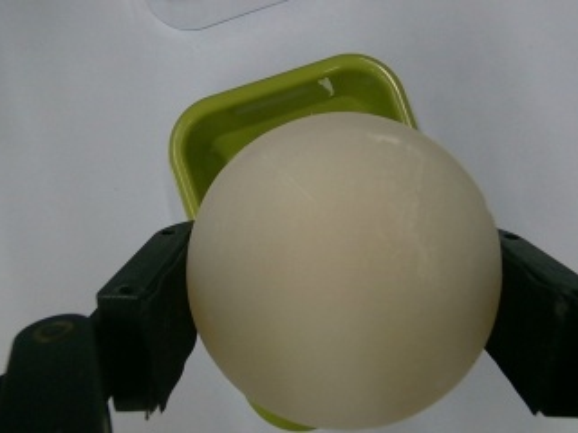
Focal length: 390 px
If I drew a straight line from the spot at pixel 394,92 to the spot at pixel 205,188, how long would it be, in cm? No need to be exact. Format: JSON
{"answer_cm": 8}
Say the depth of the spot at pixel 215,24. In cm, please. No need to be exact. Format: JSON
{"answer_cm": 19}
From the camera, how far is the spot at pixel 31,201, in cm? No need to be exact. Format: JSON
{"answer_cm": 19}
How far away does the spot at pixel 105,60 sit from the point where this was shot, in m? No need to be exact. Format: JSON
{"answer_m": 0.19}
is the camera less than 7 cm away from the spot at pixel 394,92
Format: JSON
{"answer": false}
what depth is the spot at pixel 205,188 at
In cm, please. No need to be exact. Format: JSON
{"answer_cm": 16}
